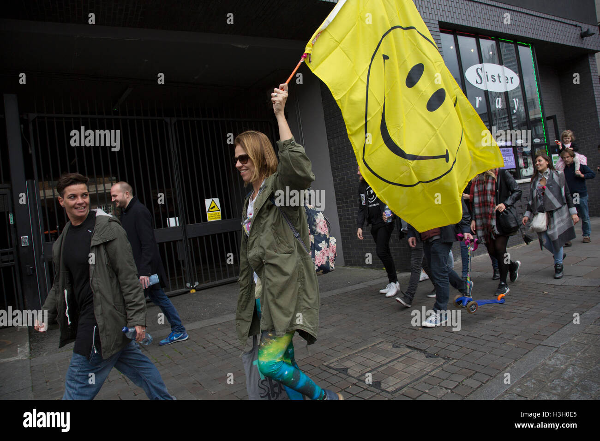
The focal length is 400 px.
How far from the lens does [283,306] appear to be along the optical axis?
8.05 ft

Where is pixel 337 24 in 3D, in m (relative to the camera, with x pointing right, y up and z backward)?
(0.32, 1.66, -3.42)

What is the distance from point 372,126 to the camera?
134 inches

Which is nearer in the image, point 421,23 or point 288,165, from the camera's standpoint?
point 288,165

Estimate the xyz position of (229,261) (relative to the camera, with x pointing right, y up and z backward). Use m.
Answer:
(-1.50, -0.88, -8.59)

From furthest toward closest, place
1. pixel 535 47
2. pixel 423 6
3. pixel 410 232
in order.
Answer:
1. pixel 535 47
2. pixel 423 6
3. pixel 410 232

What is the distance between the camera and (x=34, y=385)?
4.07 metres

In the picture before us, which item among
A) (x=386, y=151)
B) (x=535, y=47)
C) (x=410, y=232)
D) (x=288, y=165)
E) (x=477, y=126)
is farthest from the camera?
(x=535, y=47)

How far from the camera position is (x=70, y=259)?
283 centimetres

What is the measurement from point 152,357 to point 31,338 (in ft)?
8.09

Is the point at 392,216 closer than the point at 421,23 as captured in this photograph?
No

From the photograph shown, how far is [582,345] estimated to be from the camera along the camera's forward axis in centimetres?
374

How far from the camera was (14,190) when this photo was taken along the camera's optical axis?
6.33 m

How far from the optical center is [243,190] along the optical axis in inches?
434

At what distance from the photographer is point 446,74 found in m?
3.83

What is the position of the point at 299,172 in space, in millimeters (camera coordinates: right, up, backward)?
(-1, 275, -2299)

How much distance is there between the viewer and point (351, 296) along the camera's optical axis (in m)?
6.50

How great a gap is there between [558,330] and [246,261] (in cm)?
343

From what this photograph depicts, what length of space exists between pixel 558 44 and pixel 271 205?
12125mm

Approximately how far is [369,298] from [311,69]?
154 inches

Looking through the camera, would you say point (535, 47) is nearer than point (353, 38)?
No

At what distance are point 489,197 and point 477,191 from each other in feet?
0.75

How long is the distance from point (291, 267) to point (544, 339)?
300 centimetres
